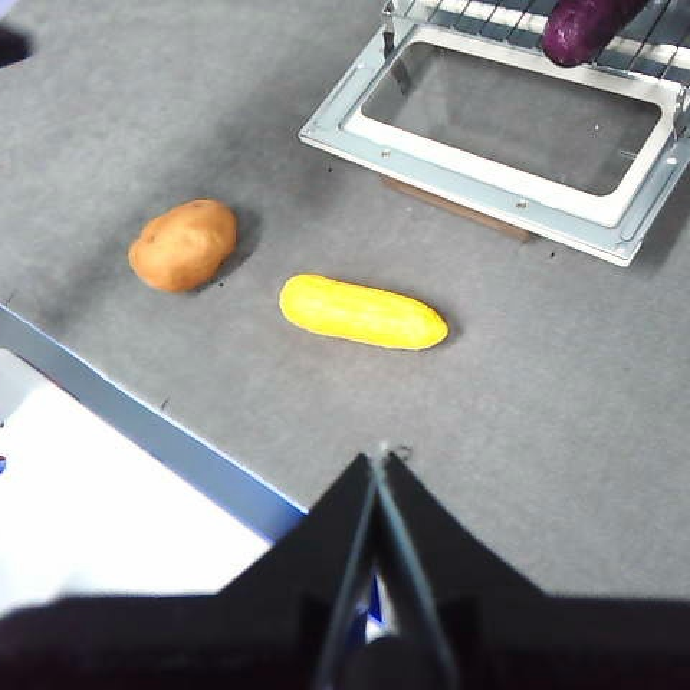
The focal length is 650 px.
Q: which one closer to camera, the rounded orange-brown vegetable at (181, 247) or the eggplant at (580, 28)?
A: the eggplant
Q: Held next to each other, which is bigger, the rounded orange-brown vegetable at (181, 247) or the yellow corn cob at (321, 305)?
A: the yellow corn cob
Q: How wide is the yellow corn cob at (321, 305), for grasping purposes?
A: 41 mm
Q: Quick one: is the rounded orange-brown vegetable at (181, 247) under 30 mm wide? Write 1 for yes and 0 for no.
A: 0
